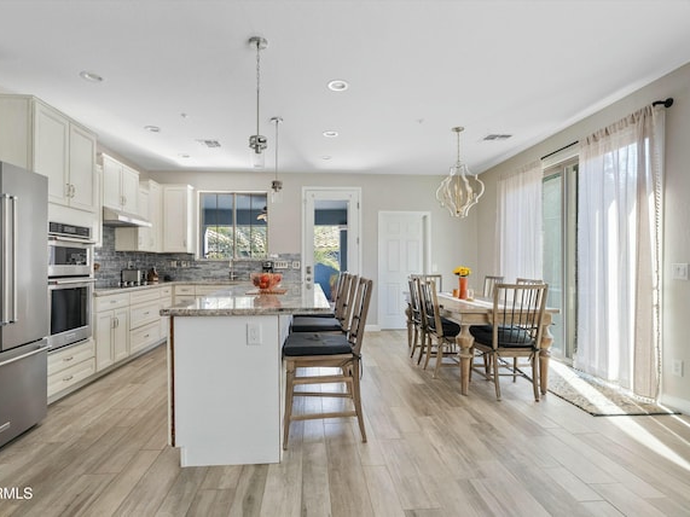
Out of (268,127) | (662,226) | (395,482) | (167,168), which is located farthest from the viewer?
(167,168)

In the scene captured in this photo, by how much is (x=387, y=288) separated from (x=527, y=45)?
4.40 metres

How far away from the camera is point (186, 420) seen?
2.14m

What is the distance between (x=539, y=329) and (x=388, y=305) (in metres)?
3.43

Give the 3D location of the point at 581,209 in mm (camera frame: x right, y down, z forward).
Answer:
(2392, -495, 4011)

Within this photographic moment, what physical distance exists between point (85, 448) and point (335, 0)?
306 cm

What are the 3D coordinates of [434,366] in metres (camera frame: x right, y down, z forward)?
(0.99, 1.20, 4.35)

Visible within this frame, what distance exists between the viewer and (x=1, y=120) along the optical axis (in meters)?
2.82

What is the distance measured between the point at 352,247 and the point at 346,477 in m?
4.64

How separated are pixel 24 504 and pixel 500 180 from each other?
5900mm

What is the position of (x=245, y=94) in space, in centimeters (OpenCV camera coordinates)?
(-88, -144, 339)

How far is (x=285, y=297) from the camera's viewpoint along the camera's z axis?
2.82 m

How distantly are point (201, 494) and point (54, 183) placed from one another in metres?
2.70

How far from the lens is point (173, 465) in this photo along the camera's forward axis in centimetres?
217

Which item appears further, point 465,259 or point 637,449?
point 465,259

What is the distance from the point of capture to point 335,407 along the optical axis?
304 centimetres

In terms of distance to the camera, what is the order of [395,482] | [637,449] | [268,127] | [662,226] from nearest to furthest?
1. [395,482]
2. [637,449]
3. [662,226]
4. [268,127]

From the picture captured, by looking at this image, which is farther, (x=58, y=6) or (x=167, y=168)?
(x=167, y=168)

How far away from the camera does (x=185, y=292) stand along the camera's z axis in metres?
5.69

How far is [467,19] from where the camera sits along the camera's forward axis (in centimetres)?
238

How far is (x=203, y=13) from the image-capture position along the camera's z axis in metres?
2.27

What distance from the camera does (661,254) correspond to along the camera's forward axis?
3193 millimetres

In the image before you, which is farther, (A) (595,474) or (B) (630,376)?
(B) (630,376)
